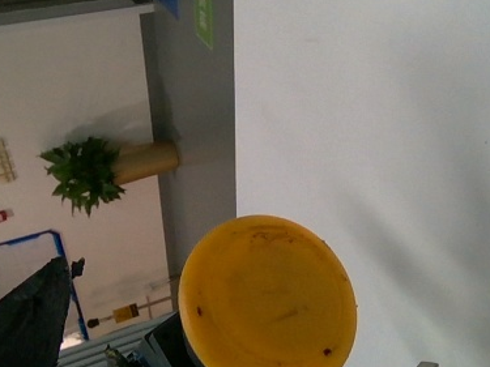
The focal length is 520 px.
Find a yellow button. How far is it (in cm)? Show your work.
Pixel: (267, 301)
Edge pixels: (179, 308), (356, 308)
Size in pixels = 356 - 179 = 177 px
True size: about 3.5 cm
Distance = focal length * true size / size in pixels = 520 * 3.5 / 177 = 10.3 cm
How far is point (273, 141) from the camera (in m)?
0.427
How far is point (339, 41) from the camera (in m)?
0.305
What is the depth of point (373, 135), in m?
0.297
